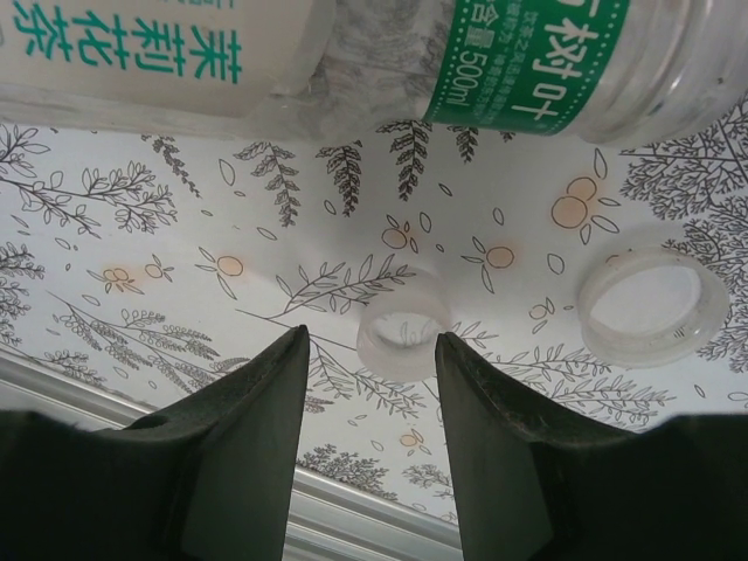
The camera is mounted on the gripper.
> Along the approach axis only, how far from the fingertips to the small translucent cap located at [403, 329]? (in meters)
0.011 metres
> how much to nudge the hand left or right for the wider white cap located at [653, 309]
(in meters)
Right by 0.088 metres
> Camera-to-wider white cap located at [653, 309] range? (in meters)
0.142 metres
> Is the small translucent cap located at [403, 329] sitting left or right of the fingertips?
Right
